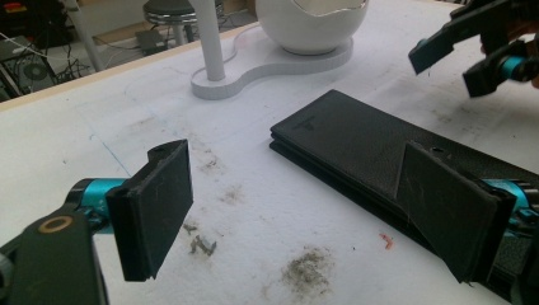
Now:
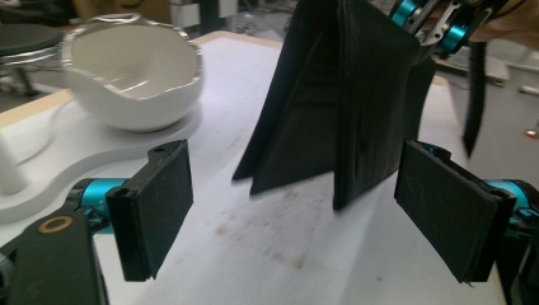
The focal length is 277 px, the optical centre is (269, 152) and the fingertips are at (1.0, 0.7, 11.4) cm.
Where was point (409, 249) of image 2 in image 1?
out of view
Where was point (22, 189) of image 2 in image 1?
[222, 79]
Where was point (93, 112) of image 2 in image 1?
[270, 32]
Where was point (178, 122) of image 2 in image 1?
[334, 50]
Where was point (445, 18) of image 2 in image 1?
out of view
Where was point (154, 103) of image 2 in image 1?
[324, 23]
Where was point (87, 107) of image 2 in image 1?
[266, 28]
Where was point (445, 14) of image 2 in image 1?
out of view
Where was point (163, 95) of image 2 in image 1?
[333, 16]
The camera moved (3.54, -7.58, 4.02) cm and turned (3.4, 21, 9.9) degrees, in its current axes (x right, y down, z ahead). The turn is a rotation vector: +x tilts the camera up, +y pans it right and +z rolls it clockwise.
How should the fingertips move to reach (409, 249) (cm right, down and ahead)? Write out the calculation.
In image 1: out of view, so can't triangulate
Depth by eye ≈ 22.8 cm
Right of the camera ≈ 11.7 cm
Down from the camera ≈ 8.1 cm
Offset = (right, down, depth) − fingertips = (11.7, 8.1, 22.8) − (1.0, 0.7, 11.4) = (10.7, 7.4, 11.4) cm
Between the fingers? no
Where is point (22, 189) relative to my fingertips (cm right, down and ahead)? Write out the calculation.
In image 1: (222, 79)
Lens distortion: small
With the camera's turn undone = (222, 79) rotated by (-3.4, -21, -9.9) degrees = (94, 107)
Disparity in y = 107 − 189 = -82 px
Pixels from centre = 107 − 152 = -45 px
Depth = (focal length × move down − pixels from centre × move ahead) ÷ disparity = (277 × (-7.58) − (-45) × 4.02) ÷ (-82) = (-2099.66 − (-180.9)) ÷ (-82) = -1918.76 ÷ (-82) = 23.4 cm
Right of the camera ≈ -21.2 cm
Down from the camera ≈ 3.2 cm
Offset = (right, down, depth) − fingertips = (-21.2, 3.2, 23.4) − (1.0, 0.7, 11.4) = (-22.2, 2.5, 12.0) cm
Between the fingers? no
